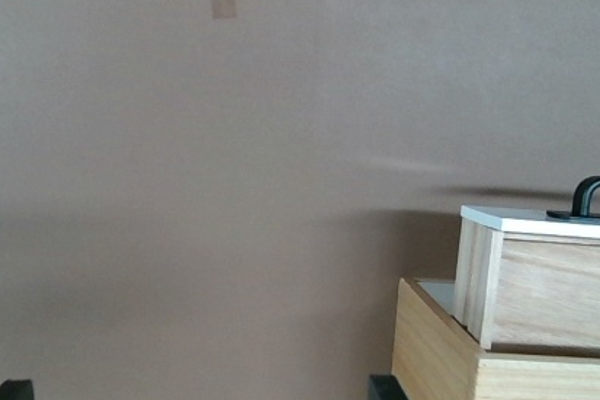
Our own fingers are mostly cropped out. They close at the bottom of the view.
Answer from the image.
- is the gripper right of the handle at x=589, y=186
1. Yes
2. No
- 2
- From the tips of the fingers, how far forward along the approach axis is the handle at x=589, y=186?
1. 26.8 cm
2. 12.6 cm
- 1
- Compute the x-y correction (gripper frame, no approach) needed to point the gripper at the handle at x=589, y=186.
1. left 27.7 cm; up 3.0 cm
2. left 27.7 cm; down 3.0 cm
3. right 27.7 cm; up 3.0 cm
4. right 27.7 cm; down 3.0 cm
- 3
